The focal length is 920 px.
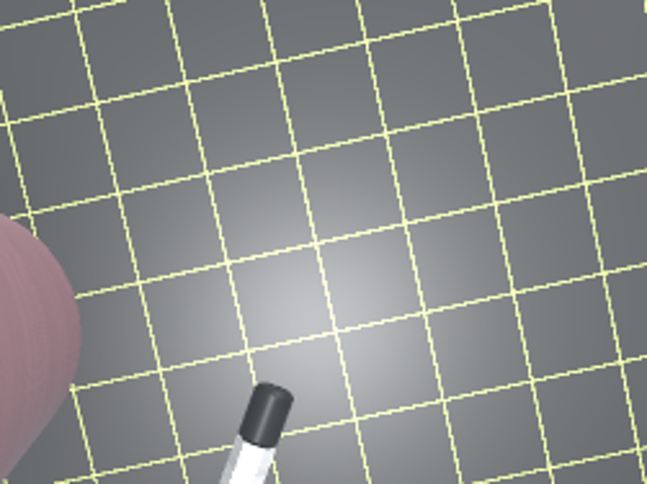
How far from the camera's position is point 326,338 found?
0.213 metres

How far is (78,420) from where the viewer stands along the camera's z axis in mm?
214

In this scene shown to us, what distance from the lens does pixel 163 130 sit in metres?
0.214

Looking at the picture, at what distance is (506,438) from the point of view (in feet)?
0.692

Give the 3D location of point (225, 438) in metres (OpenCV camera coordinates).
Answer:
(-0.023, 0.046, 0.213)

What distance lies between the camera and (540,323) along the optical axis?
21.1 centimetres

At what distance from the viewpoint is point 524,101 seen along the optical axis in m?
0.211

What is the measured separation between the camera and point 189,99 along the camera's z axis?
21.4 centimetres

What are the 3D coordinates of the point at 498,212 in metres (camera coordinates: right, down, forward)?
(0.040, -0.007, 0.211)

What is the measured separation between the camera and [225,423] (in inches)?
8.39

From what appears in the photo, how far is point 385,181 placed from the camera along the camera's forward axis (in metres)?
0.212
